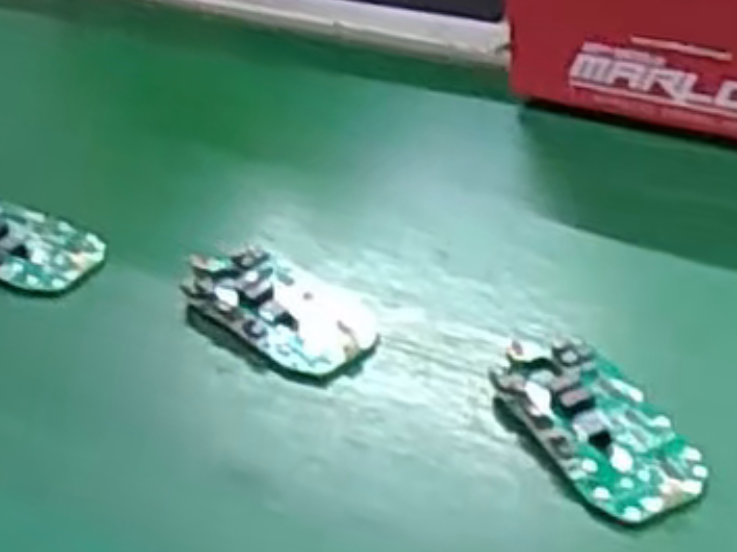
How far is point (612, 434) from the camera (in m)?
0.518
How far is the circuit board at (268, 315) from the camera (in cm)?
60.1
